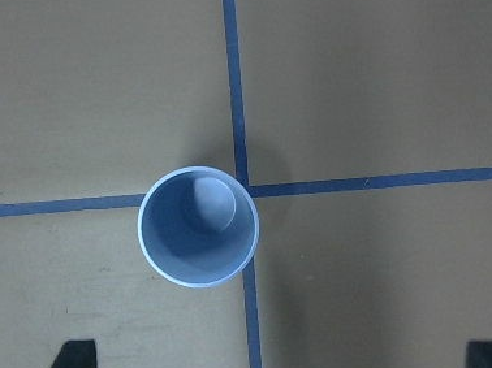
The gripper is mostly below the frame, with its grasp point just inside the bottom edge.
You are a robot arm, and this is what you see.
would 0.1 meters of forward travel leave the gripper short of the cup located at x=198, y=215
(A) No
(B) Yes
(B) Yes
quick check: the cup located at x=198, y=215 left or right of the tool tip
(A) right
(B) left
(B) left
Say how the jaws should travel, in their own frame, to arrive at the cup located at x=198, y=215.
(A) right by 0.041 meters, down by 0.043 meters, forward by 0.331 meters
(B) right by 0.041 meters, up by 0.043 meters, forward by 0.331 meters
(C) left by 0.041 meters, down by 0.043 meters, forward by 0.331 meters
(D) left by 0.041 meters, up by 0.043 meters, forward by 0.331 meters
(C) left by 0.041 meters, down by 0.043 meters, forward by 0.331 meters
